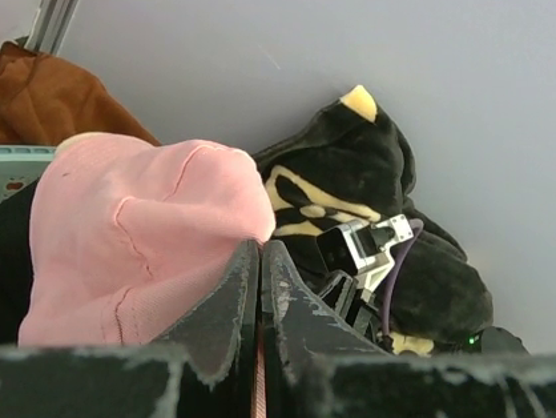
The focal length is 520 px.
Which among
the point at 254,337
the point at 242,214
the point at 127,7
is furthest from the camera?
the point at 127,7

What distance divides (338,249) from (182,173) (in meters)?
0.256

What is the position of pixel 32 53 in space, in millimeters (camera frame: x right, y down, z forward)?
(-291, -184, 599)

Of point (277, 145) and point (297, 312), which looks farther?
point (277, 145)

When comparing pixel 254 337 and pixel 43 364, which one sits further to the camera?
pixel 254 337

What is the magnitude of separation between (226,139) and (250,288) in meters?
0.609

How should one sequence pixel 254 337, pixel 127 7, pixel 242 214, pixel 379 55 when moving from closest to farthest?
pixel 254 337 < pixel 242 214 < pixel 379 55 < pixel 127 7

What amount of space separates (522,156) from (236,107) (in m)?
0.344

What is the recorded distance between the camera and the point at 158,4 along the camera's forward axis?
0.632 m

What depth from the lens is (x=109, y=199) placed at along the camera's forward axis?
0.612 feet

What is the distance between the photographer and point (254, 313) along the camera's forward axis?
0.094 metres

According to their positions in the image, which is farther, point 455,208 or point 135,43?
point 135,43

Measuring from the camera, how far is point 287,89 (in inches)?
24.67

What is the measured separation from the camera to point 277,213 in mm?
552

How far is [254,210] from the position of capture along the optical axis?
171 mm

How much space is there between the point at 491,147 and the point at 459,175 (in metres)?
0.049

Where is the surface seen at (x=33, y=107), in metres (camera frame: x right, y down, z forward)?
(-0.265, -0.110, 0.550)

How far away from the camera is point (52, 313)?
0.628 ft

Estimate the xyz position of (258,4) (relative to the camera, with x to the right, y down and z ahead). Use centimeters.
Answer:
(-2.2, -23.5, 58.5)

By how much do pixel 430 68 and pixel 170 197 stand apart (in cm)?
44.0

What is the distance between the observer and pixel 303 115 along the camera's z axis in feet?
2.085

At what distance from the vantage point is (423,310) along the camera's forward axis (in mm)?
540

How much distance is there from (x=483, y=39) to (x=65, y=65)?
46.6cm
